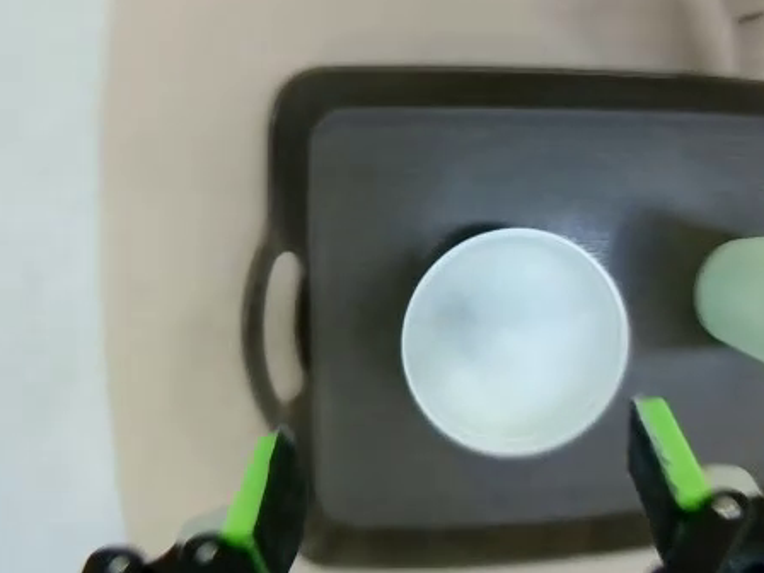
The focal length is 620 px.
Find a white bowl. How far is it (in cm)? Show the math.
Pixel: (515, 341)
Edges: (401, 343), (628, 343)
Apparent size = 628 - 401 = 227 px
Real size: about 12.8 cm
Depth = focal length * real size / apparent size = 620 * 12.8 / 227 = 35.0 cm
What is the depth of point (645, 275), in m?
0.377
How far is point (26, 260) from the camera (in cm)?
103.6
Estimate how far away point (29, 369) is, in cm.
101.3
